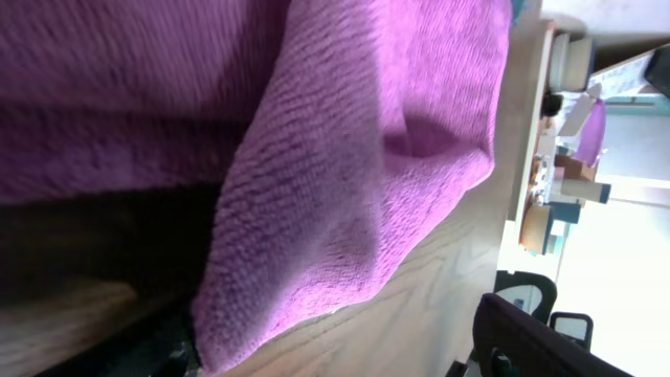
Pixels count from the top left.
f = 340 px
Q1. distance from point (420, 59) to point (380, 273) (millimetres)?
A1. 127 mm.

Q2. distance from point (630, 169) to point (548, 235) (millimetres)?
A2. 1966 mm.

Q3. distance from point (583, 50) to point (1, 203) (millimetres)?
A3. 1382 mm.

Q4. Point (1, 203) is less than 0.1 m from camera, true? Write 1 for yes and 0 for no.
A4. 1

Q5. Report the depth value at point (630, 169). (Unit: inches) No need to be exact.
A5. 97 in.

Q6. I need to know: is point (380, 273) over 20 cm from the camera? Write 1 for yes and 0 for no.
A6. 0

